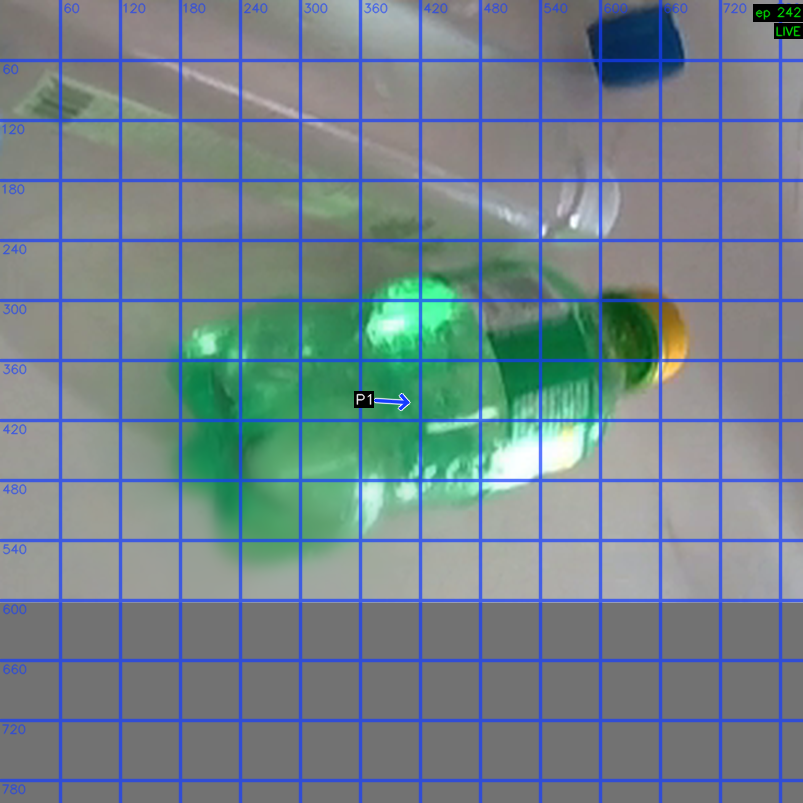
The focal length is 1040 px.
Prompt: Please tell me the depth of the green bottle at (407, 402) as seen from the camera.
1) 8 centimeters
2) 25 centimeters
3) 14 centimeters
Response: 2)

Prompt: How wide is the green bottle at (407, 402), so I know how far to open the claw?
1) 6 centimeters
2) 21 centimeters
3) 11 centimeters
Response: 1)

